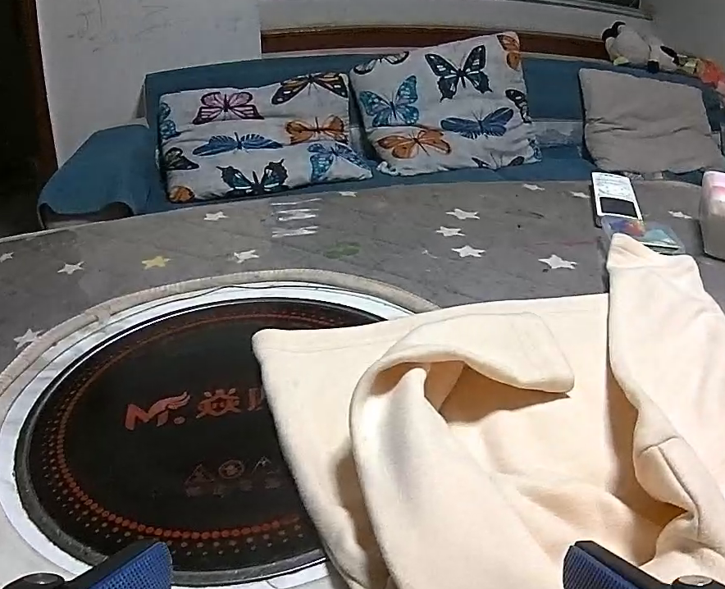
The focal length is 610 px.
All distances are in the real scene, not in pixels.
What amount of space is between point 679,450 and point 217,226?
1.468 feet

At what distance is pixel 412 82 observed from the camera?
6.451 ft

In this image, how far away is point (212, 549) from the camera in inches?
8.88

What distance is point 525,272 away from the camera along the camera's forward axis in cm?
44.9

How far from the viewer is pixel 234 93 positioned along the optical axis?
1.882m

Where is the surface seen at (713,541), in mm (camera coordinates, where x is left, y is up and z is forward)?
(-117, -77, 165)

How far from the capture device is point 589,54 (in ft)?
8.019

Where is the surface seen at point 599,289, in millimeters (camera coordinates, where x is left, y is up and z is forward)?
(-172, 8, 424)

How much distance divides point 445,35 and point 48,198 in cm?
179.2

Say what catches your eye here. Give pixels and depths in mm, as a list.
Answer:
- round black induction plate (169, 444): 286 mm
- cream sweatshirt (571, 444): 265 mm
- blue sofa (108, 172): 1382 mm

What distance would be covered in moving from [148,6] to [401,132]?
0.997 metres

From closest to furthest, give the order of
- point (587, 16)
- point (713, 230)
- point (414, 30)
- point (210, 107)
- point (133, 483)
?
1. point (133, 483)
2. point (713, 230)
3. point (210, 107)
4. point (414, 30)
5. point (587, 16)

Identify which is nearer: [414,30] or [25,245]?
[25,245]

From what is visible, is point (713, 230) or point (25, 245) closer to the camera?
point (713, 230)

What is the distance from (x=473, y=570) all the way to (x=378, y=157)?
1.917 meters

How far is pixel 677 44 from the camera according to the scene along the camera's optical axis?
2.684 meters

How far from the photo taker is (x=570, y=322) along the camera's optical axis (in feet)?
1.194

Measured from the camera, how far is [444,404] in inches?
11.59
